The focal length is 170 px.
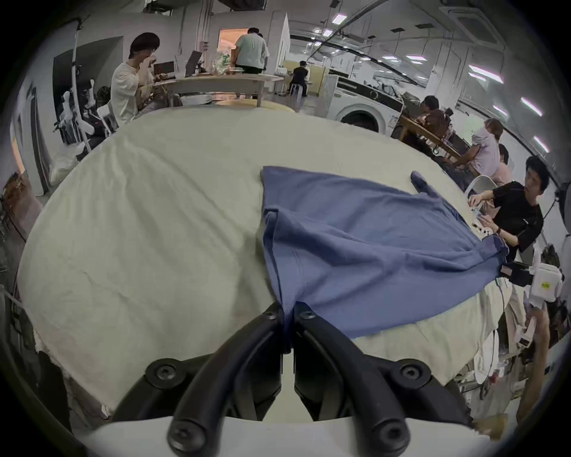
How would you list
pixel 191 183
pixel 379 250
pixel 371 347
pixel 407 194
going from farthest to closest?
1. pixel 407 194
2. pixel 191 183
3. pixel 379 250
4. pixel 371 347

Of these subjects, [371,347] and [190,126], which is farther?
[190,126]

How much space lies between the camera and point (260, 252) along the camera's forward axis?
0.711 ft

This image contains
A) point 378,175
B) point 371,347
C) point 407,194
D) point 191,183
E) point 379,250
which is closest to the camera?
point 371,347

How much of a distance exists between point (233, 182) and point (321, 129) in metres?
0.52

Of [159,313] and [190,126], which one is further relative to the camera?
[190,126]

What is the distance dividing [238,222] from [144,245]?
0.484 ft

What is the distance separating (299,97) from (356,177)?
5773 millimetres

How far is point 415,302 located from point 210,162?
1.456 feet

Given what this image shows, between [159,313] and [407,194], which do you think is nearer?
[159,313]

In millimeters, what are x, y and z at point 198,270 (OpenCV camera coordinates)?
(-106, 50, 186)

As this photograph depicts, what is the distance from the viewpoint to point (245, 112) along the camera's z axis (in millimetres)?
659

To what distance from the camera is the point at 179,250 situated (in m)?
0.20

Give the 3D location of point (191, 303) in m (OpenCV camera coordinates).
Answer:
(-0.106, 0.084, 0.161)

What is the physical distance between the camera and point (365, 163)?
465 millimetres

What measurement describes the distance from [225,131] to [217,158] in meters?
0.19

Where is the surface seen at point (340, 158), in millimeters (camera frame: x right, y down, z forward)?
(159, -205, 449)

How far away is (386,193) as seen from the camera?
0.31 meters

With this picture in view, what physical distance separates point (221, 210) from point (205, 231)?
4.5cm

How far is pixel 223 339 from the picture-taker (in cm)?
14.5

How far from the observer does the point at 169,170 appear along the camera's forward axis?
28.9cm

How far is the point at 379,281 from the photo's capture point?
18.5cm

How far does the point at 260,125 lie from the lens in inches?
20.83
